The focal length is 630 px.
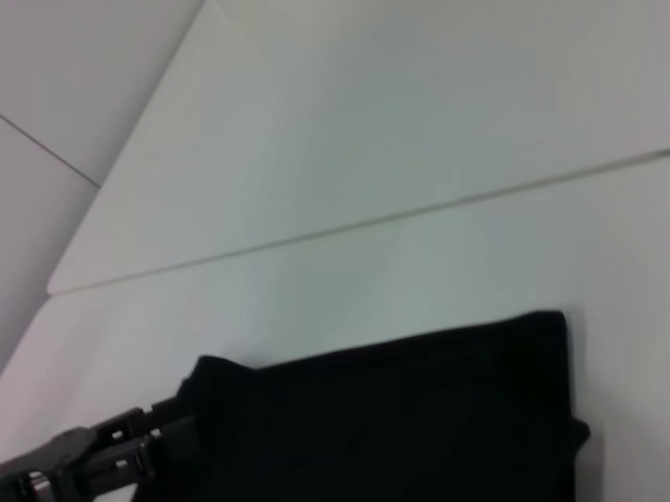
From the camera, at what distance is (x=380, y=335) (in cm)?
37.8

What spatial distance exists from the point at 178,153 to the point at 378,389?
0.50m

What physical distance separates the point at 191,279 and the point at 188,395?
0.518 feet

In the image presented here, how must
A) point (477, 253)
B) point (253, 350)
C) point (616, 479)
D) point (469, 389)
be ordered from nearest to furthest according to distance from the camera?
point (616, 479) < point (469, 389) < point (477, 253) < point (253, 350)

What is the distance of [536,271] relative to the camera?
1.089 feet

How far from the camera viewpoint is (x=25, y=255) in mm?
814

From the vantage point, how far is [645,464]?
24.8 centimetres

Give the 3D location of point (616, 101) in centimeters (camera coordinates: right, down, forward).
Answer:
(15.6, -8.6, 36.4)

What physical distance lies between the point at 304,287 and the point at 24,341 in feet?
1.45

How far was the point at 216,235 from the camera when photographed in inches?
22.84

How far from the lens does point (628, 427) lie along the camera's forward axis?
26.0cm

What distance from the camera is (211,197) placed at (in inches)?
24.84

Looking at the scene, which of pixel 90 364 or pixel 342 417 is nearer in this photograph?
pixel 342 417

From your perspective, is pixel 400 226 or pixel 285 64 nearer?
pixel 400 226

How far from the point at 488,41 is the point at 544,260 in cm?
22.0

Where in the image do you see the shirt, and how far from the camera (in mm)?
(419, 418), 321 mm

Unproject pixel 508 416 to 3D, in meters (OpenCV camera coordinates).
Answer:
(0.075, 0.074, 0.287)

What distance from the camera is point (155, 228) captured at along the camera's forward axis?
0.68m
